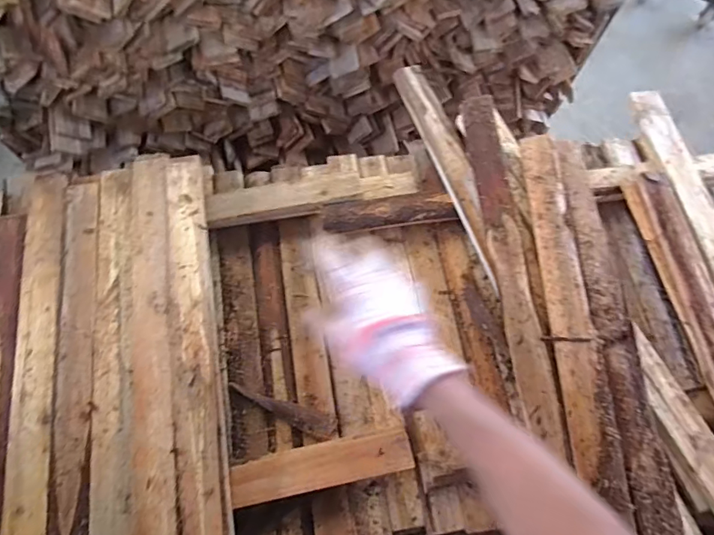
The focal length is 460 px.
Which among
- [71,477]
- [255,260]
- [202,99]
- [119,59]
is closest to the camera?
[71,477]

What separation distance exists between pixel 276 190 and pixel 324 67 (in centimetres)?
71.5

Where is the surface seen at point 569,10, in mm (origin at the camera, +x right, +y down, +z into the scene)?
(577, -695, 1296)

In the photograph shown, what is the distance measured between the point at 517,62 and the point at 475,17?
25.7 cm

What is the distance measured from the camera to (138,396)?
1.551ft

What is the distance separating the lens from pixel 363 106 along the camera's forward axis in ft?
4.56

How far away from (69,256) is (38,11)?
72.1cm

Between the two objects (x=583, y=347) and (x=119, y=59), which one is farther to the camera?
(x=119, y=59)

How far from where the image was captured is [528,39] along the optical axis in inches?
51.58

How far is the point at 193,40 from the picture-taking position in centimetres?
104.3

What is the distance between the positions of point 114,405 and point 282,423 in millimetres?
179

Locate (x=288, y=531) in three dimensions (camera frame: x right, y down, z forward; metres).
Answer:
(-0.074, 0.286, 0.479)

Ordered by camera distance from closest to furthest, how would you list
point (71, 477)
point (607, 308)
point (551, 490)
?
point (551, 490) → point (71, 477) → point (607, 308)

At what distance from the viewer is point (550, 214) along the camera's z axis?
21.85 inches

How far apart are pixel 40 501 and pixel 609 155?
840 mm

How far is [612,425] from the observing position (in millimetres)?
449

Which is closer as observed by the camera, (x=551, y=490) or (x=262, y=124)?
(x=551, y=490)

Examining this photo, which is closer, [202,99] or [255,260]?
[255,260]

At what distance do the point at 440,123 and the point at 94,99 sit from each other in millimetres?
936

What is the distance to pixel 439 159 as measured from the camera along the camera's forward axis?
2.097 ft

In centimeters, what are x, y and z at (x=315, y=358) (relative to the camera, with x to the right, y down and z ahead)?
(-5.1, 11.2, 55.3)

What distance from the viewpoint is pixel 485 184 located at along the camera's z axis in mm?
574

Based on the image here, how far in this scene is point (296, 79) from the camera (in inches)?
49.18
